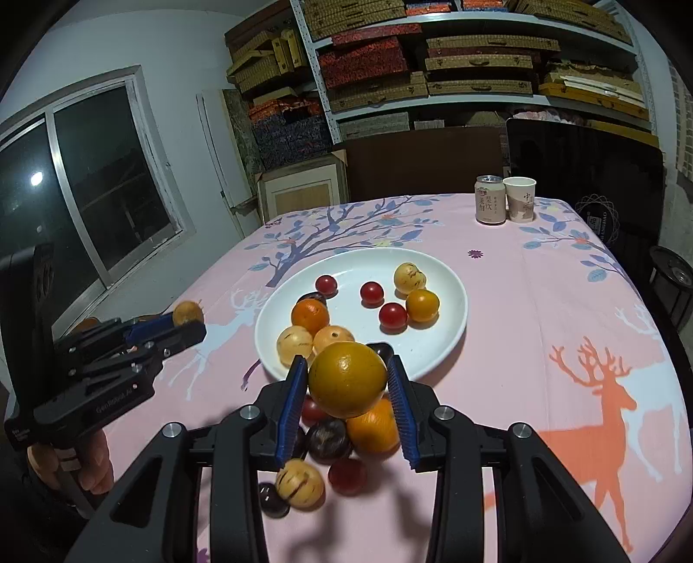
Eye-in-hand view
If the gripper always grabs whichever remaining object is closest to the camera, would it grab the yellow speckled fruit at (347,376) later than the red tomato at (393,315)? No
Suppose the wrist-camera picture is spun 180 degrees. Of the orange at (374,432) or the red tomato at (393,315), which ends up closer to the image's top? The orange
